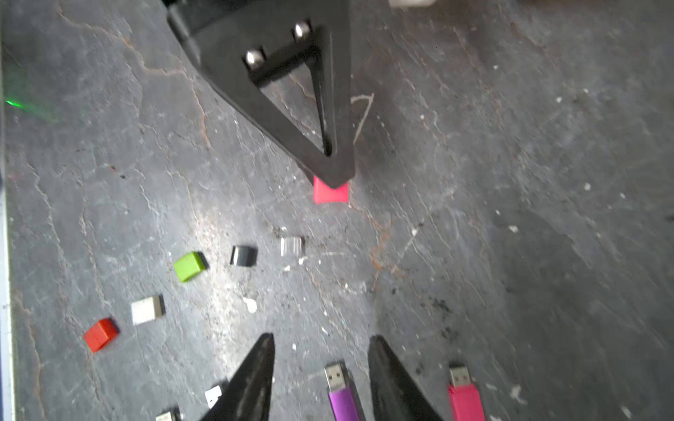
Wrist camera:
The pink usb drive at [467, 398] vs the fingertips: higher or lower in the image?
lower
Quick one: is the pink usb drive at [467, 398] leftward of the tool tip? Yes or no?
no
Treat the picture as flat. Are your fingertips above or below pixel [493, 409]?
above
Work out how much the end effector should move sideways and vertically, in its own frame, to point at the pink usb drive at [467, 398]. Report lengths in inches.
right 4.0 inches; down 4.0 inches
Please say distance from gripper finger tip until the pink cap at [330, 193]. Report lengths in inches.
2.7 inches
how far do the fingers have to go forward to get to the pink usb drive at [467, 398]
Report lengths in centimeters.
3.5 centimeters
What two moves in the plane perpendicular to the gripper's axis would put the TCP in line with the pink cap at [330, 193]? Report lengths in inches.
right 0.1 inches; up 1.5 inches
